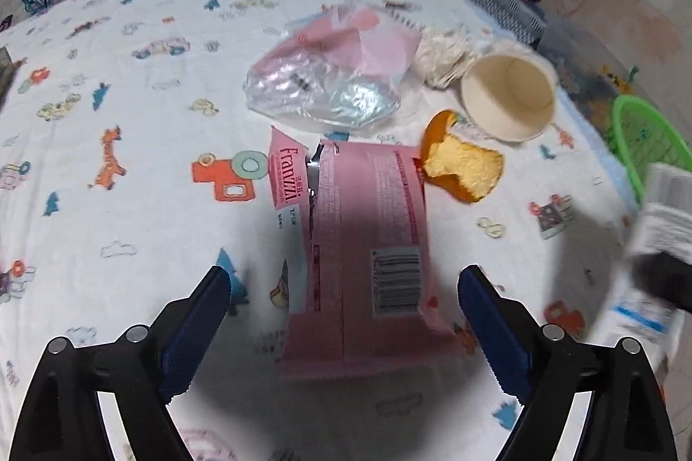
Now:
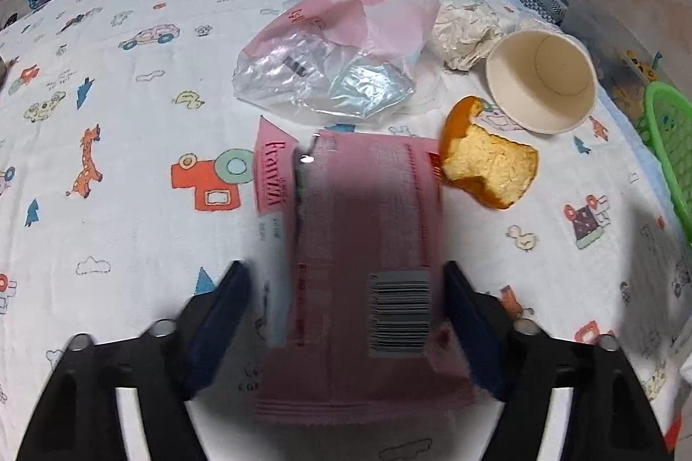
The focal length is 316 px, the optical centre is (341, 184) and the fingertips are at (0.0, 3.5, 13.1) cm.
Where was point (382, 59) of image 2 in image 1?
[373, 78]
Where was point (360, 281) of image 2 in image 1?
[364, 256]
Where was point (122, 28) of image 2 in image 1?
[134, 38]
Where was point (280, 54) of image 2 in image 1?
[287, 71]
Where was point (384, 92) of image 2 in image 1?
[375, 105]
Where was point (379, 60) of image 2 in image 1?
[371, 79]
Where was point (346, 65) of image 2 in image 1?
[343, 82]
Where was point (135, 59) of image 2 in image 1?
[149, 68]
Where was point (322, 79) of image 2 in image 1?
[323, 94]
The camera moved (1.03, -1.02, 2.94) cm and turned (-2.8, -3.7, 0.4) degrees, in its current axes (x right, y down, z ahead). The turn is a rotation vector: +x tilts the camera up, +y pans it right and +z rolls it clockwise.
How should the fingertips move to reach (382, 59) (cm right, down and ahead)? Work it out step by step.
Match in image 1: (373, 78)
Lens distortion: small
With the camera's turn undone = (373, 78) rotated by (2.8, 3.7, -0.4) degrees = (394, 59)
Disparity in x = 394 - 382 = 12 px
Pixels from centre = 394 - 341 = 53 px
Depth = (focal length * move right - pixels from centre * move ahead) / disparity = (316 * 1.03 - 53 * 2.94) / 12 = (325.48 - 155.82) / 12 = 169.66 / 12 = 14.1 cm
Right of the camera ~ 1.9 cm
Down from the camera ~ -5.9 cm
From the fingertips = (right, down, depth) - fingertips = (1.9, -5.9, 14.1) - (0.0, 3.5, 13.1) = (1.9, -9.4, 1.0) cm
Is that point where the fingertips would close? no
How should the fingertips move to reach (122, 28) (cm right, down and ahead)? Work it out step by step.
Match in image 1: (134, 38)
Lens distortion: too large to triangulate
Depth by eye ~ 20.2 cm
Right of the camera ~ -19.3 cm
Down from the camera ~ -13.7 cm
From the fingertips = (right, down, depth) - fingertips = (-19.3, -13.7, 20.2) - (0.0, 3.5, 13.1) = (-19.3, -17.2, 7.1) cm
Is that point where the fingertips would close? no
